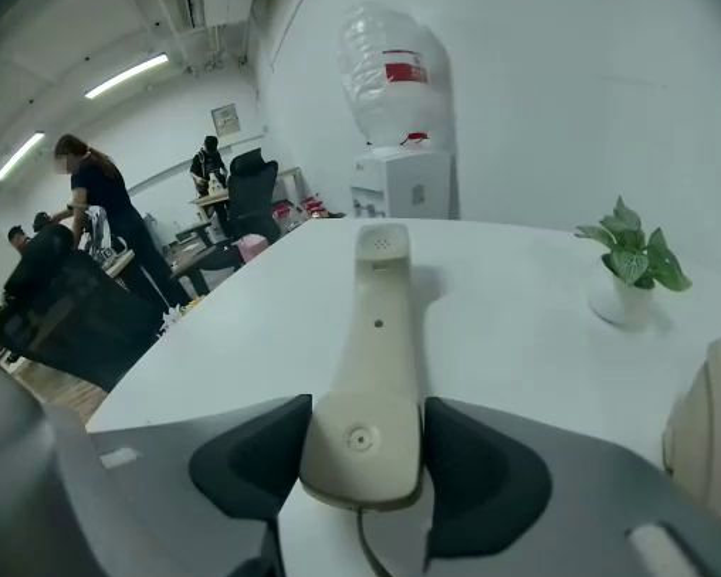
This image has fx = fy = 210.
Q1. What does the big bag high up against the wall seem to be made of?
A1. Clear plastic

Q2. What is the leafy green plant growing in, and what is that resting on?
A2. The plant is in a small white pot on the white table.

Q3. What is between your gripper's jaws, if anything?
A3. A cream telephone handset is between the jaws.

Q4. What distance is the spot at pixel x=250, y=333 from the camera at? (in m) Number only.
A4. 0.184

